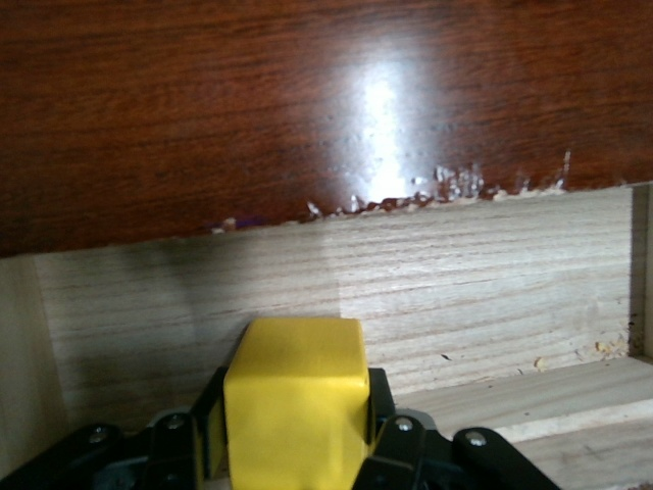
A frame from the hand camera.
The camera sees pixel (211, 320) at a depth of 18.5 centimeters.
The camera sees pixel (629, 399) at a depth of 18.5 centimeters.
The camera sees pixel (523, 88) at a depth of 10.4 centimeters.
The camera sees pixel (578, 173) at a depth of 10.8 centimeters.
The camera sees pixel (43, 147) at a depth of 9.0 centimeters.
